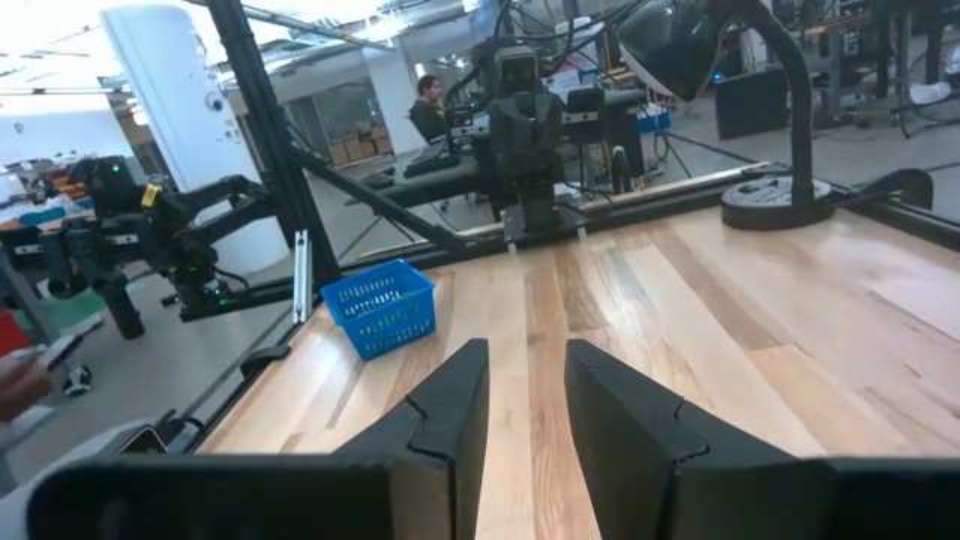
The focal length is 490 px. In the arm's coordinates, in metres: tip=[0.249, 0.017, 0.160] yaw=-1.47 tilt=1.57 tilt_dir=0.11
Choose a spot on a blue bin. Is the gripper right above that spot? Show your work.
Blue bin: pixel (392, 320)
Where the gripper would land: below the image
Error right in the image ~ -0.145 m
Error up in the image ~ 0.384 m
Image right, in the arm's axes = (cos(yaw), sin(yaw)) = (cos(-1.47), sin(-1.47)) = (0.101, -0.995)
Image up, in the arm's axes = (-sin(yaw), cos(yaw)) = (0.995, 0.101)
Move = error right * image right + error up * image up = -0.145 * (0.101, -0.995) + 0.384 * (0.995, 0.101) = (0.367, 0.183) m
Goal = tip + move = (0.249, 0.017) + (0.367, 0.183) = (0.616, 0.200) m
Distance to move = sqrt(0.367**2 + 0.183**2) = 0.410 m
Lined up (within 0.02 m)? 0.410 >= 0.02, so no
